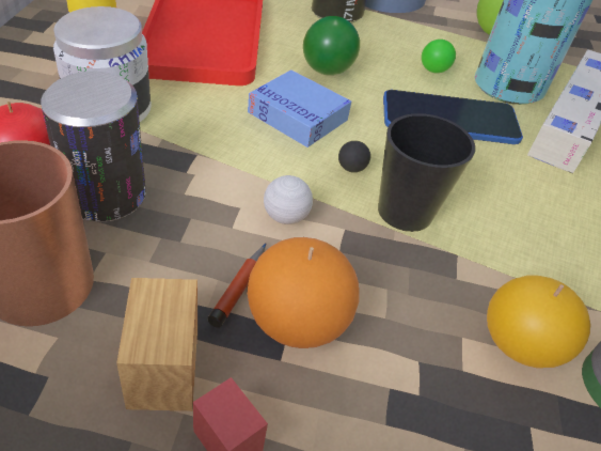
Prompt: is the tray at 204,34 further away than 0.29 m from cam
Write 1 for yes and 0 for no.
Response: 1

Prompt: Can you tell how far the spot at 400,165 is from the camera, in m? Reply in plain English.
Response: It's 0.469 m away.

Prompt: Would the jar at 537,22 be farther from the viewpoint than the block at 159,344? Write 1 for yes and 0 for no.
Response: 1

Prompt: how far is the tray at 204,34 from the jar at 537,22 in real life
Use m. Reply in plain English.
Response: Looks like 0.384 m.

